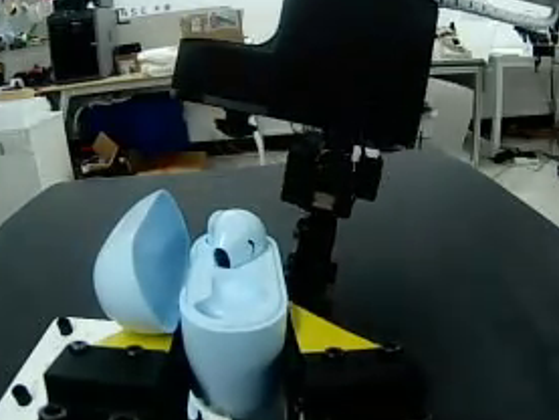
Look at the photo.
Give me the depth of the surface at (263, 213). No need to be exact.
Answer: 52 cm
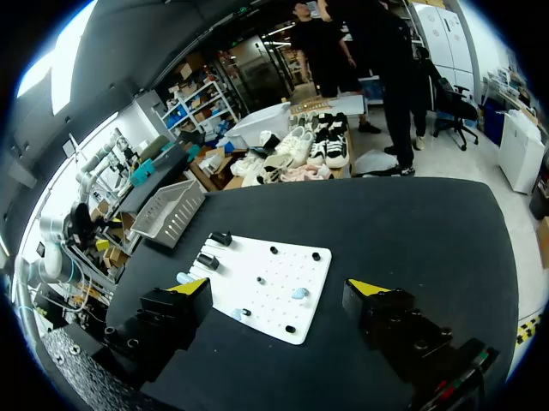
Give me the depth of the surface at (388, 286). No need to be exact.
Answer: 21 cm
